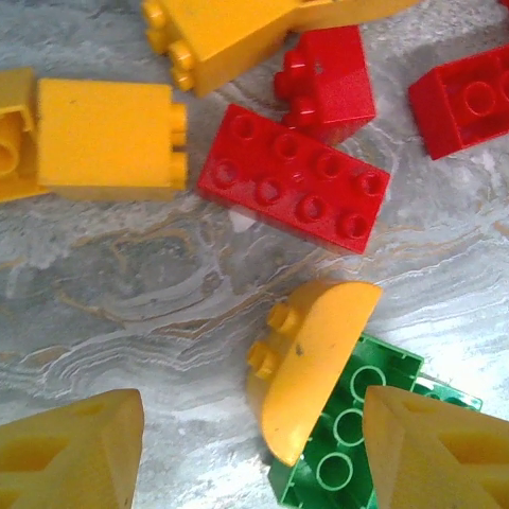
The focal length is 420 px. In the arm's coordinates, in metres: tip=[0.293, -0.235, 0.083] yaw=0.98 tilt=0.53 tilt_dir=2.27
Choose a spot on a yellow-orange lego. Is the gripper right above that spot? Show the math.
Yellow-orange lego: at (298, 363)
Spot straight below the gripper: (224, 358)
Gap right in the image ≈ 0.019 m
Gap up in the image ≈ 0.003 m
Image right, in the arm's axes = (cos(yaw), sin(yaw)) = (cos(0.98), sin(0.98)) = (0.557, 0.830)
Image up, in the arm's axes = (-sin(yaw), cos(yaw)) = (-0.830, 0.557)
Move = gap right × image right + gap up × image up = 0.019 × (0.557, 0.830) + 0.003 × (-0.830, 0.557) = (0.008, 0.017) m
Goal = tip + move = (0.293, -0.235) + (0.008, 0.017) = (0.301, -0.218) m
Length of the move = √(0.008² + 0.017²) = 0.019 m
Lined up (within 0.02 m)? 0.019 < 0.02, so yes
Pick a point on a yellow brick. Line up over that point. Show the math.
Yellow brick: at (109, 135)
Spot straight below the gripper: (224, 358)
Gap right in the image ≈ -0.038 m
Gap up in the image ≈ 0.072 m
Image right, in the arm's axes = (cos(yaw), sin(yaw)) = (cos(0.98), sin(0.98)) = (0.557, 0.830)
Image up, in the arm's axes = (-sin(yaw), cos(yaw)) = (-0.830, 0.557)
Move = gap right × image right + gap up × image up = -0.038 × (0.557, 0.830) + 0.072 × (-0.830, 0.557) = (-0.081, 0.009) m
Goal = tip + move = (0.293, -0.235) + (-0.081, 0.009) = (0.212, -0.226) m
Length of the move = √((-0.081)² + 0.009²) = 0.081 m
Lined up before moving (within 0.02 m)? 0.081 ≥ 0.02, so no
